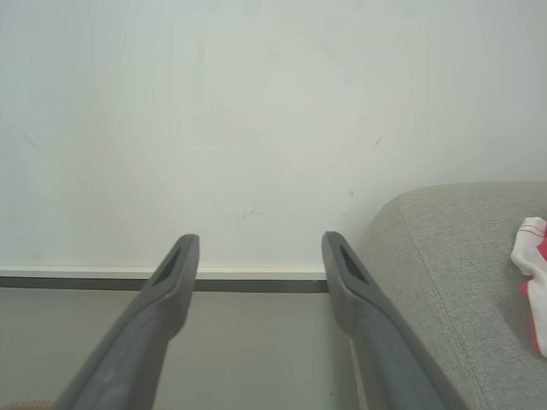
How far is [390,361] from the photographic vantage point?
64 millimetres

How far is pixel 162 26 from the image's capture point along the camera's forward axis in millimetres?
430

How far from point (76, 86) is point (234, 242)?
1.173 ft

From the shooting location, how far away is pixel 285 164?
51.6 centimetres

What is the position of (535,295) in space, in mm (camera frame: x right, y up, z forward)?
(177, -61, 198)

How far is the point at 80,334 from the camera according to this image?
60.5cm

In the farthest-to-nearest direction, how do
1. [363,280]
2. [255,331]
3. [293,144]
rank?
[255,331], [293,144], [363,280]

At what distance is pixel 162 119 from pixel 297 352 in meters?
0.464

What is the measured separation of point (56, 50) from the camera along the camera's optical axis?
17.77 inches

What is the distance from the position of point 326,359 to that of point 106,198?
499 mm

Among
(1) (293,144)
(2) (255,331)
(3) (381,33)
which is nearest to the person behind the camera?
(3) (381,33)

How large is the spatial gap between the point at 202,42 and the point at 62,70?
21.7cm

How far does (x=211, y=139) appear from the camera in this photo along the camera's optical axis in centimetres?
50.3

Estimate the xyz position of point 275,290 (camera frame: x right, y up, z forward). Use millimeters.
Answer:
(5, -189, 674)

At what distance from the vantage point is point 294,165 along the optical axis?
1.694 feet

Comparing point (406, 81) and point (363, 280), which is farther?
point (406, 81)

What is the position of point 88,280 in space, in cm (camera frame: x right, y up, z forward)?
(-42.7, -17.2, 69.3)

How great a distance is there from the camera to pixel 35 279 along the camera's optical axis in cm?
69.3

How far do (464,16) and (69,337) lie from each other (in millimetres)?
854

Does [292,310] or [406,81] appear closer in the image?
[406,81]

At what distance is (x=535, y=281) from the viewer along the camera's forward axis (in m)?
0.212

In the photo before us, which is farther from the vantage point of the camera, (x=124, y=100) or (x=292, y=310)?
(x=292, y=310)

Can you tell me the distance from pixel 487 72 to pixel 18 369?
92.4 cm
